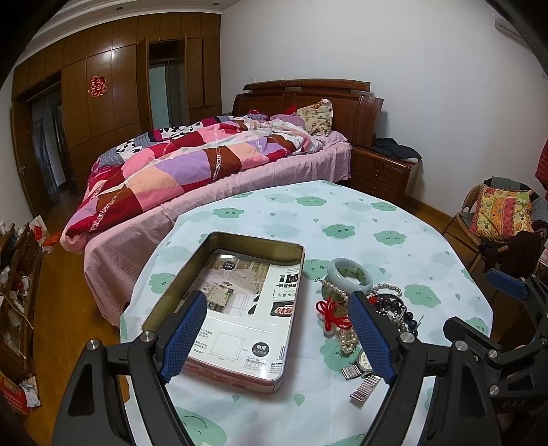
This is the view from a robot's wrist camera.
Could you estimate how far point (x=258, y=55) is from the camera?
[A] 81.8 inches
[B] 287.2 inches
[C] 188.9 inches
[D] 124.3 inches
A

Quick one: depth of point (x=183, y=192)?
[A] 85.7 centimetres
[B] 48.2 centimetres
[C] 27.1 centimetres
A

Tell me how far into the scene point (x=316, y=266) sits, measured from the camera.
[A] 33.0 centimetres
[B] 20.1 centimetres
A

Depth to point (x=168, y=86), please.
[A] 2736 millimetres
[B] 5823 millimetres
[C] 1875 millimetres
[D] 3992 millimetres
A

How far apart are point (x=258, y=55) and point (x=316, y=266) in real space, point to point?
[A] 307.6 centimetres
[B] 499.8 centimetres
A

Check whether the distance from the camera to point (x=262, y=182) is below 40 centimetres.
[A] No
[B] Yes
A

